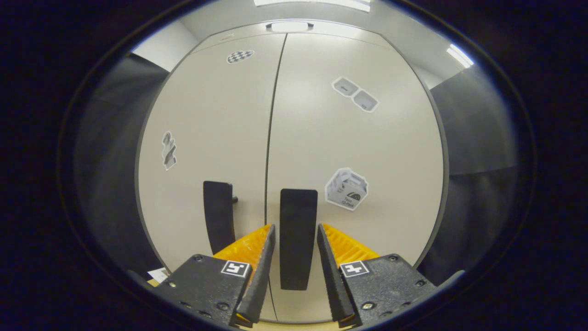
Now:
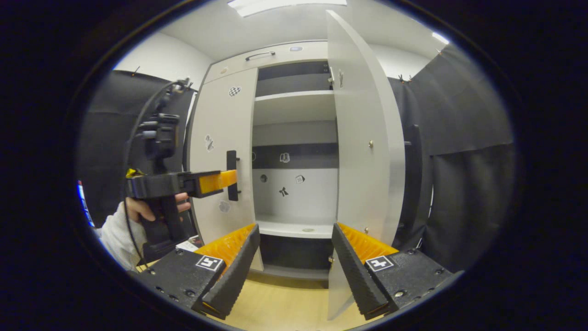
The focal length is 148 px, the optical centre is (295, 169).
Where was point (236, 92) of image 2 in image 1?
[242, 57]
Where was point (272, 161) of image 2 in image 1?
hidden
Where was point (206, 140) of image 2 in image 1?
[165, 143]
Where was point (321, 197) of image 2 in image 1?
hidden
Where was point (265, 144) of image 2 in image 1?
hidden
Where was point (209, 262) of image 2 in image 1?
on the gripper
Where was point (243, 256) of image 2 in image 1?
on the gripper
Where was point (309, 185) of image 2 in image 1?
hidden
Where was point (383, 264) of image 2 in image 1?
on the gripper
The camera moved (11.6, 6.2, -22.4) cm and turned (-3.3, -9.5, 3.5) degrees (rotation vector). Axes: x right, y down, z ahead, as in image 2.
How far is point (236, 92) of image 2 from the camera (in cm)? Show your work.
In image 1: (242, 57)
Lens distortion: too large to triangulate
Estimated depth ≈ 38.9 cm
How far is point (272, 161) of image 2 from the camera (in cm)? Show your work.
In image 1: hidden, so can't triangulate
Estimated depth ≈ 61.6 cm
